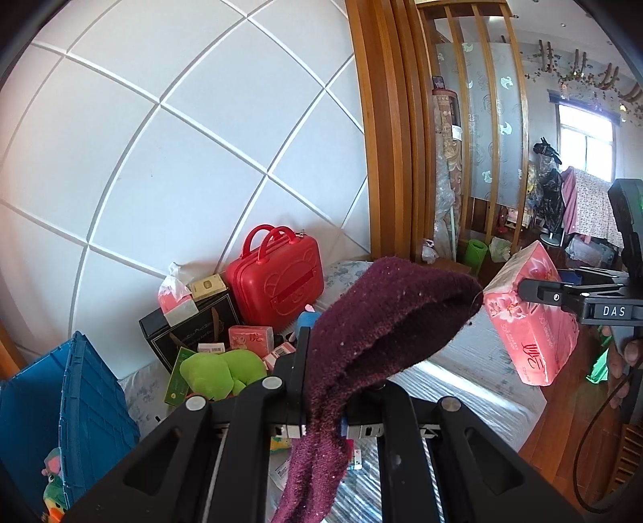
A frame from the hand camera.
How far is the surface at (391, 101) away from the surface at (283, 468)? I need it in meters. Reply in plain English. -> Looks like 1.252 m.
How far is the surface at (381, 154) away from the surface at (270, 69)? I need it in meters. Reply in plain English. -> Looks like 0.548 m.
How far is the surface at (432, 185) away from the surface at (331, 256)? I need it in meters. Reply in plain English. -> Looks like 0.698 m.
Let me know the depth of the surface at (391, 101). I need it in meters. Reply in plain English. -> Looks like 0.823 m.
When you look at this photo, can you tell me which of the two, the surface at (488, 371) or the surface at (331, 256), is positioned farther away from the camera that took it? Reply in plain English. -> The surface at (331, 256) is further away.
